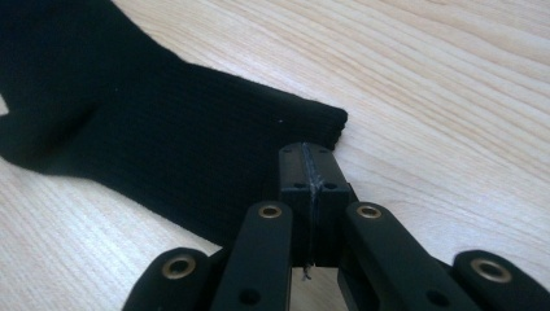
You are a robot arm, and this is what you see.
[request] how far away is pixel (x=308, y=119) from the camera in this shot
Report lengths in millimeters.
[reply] It's 105 millimeters away.
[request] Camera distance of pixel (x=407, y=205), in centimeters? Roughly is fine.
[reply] I'd say 11 centimeters.
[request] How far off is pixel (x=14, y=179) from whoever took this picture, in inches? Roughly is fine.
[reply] Roughly 5 inches from the viewpoint.
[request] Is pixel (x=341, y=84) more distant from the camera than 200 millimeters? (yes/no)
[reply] No
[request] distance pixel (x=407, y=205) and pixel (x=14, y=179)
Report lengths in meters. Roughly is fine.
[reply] Somewhere around 0.17 meters.
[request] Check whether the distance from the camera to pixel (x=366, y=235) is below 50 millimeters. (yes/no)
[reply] No
